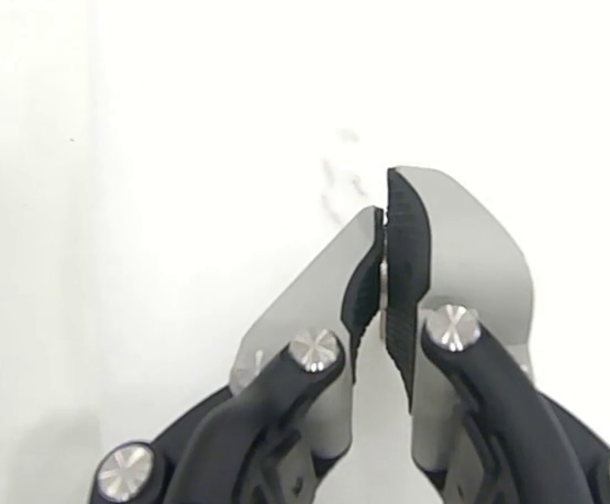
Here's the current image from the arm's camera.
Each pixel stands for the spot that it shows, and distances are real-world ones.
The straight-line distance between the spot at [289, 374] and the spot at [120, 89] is 0.165 meters.
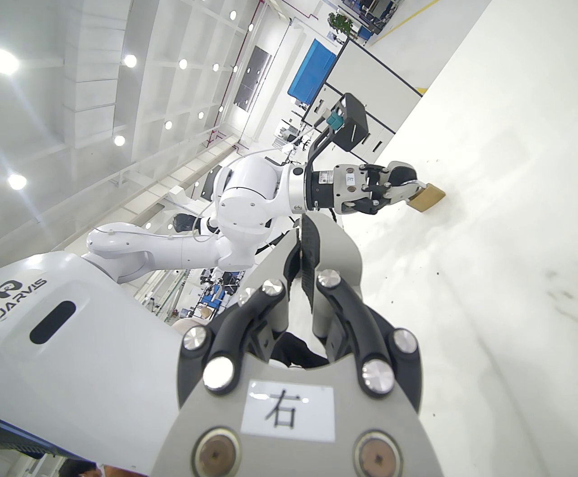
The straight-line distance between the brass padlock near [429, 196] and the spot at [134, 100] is 4.664 meters.
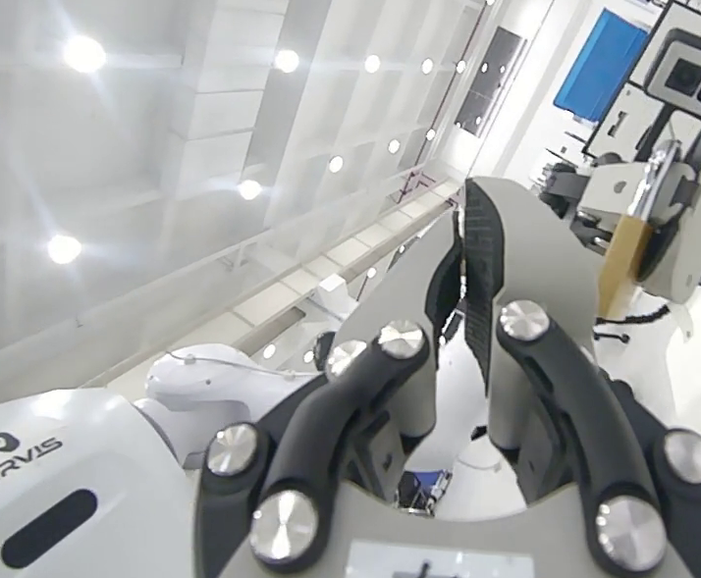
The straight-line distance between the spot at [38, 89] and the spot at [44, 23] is 0.408 meters.
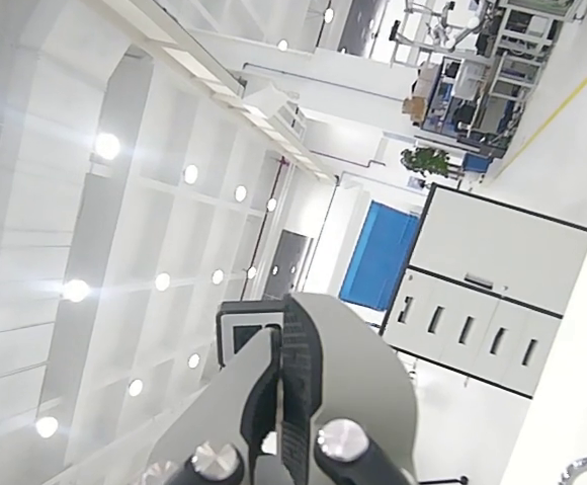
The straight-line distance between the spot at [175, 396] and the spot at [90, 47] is 3.837 meters.
